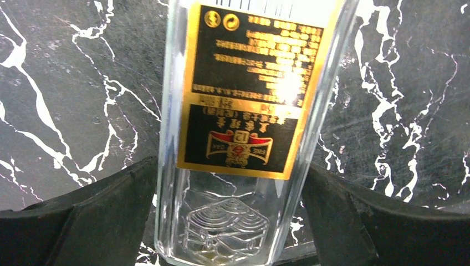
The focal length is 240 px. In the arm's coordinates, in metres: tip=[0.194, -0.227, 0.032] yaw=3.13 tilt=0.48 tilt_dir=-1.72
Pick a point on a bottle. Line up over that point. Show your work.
Bottle: at (253, 52)
Spot straight below the gripper: (226, 163)
Error right in the picture ~ 0.006 m
Error up in the picture ~ 0.069 m
Picture right, in the arm's axes = (cos(yaw), sin(yaw)) = (cos(3.13), sin(3.13)) = (-1.000, 0.012)
Picture up, in the arm's axes = (-sin(yaw), cos(yaw)) = (-0.012, -1.000)
Move = error right * picture right + error up * picture up = 0.006 * (-1.000, 0.012) + 0.069 * (-0.012, -1.000) = (-0.007, -0.069) m
Target = tip + move = (0.194, -0.227) + (-0.007, -0.069) = (0.187, -0.296) m
Distance to move = sqrt((-0.007)**2 + (-0.069)**2) = 0.069 m
Already lined up (within 0.02 m)? 0.069 >= 0.02, so no
